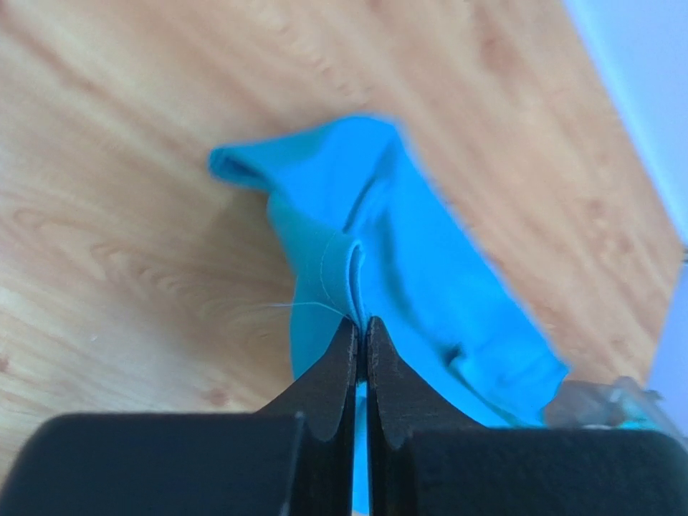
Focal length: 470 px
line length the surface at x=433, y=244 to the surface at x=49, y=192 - 0.31m.
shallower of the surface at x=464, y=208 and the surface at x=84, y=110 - The surface at x=84, y=110.
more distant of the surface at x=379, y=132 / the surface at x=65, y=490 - The surface at x=379, y=132.
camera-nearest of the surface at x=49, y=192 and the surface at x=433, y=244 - The surface at x=49, y=192.
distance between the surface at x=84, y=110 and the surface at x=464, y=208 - 0.35m.
